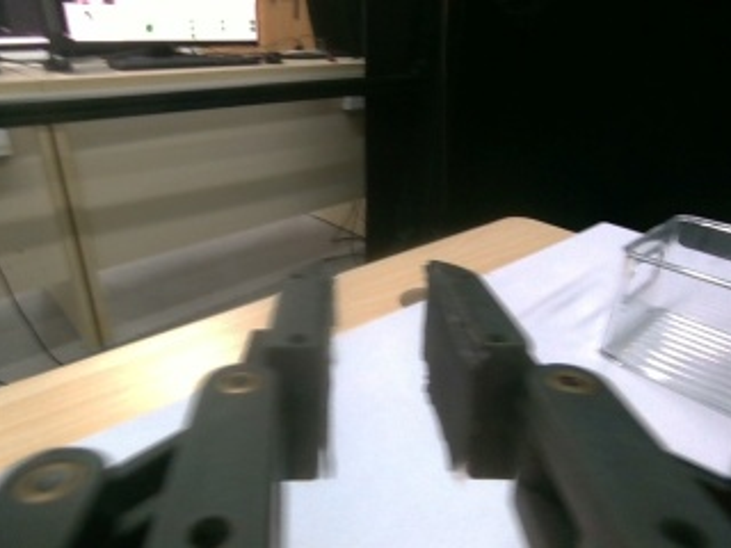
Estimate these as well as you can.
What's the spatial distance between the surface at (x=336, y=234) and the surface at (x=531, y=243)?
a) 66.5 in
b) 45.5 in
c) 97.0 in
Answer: a)
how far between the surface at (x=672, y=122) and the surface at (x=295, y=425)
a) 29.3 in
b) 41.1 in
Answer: b)
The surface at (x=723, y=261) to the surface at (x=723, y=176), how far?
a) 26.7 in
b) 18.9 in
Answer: a)
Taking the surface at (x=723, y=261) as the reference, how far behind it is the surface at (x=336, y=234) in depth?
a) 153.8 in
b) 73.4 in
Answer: b)
